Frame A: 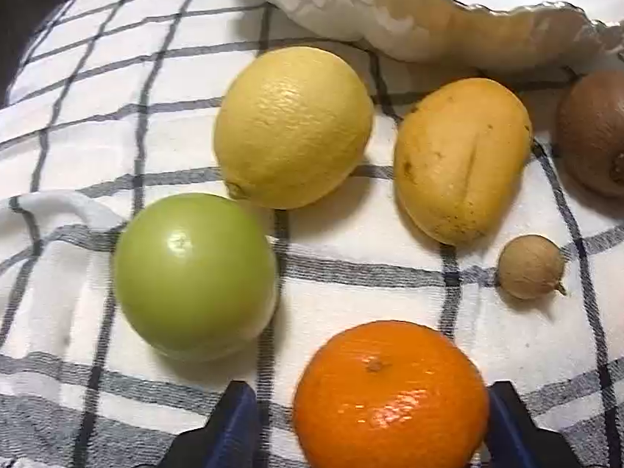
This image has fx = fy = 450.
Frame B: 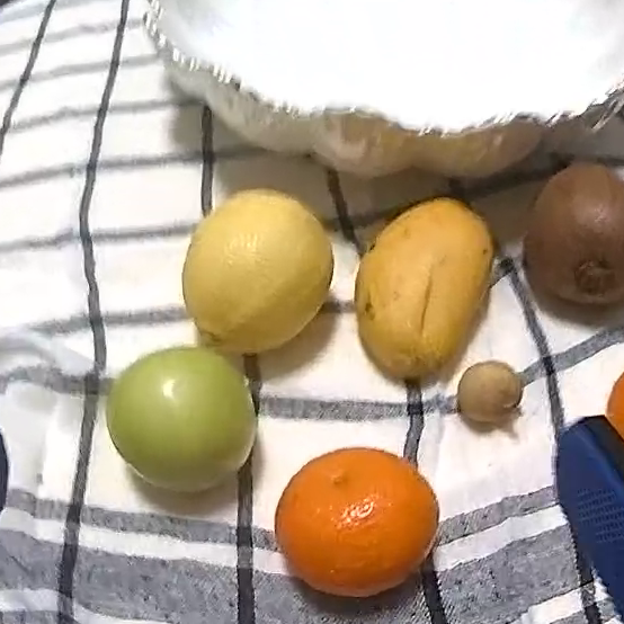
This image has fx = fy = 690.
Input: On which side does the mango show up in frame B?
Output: right
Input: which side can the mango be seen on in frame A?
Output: right
